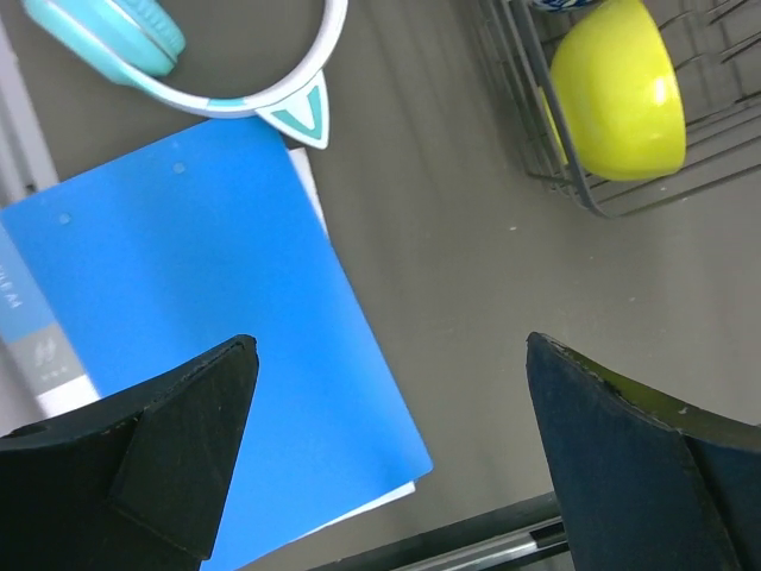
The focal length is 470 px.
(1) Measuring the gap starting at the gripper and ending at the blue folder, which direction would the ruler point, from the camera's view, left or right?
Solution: Left.
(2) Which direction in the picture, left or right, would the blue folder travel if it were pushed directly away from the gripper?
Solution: Left.
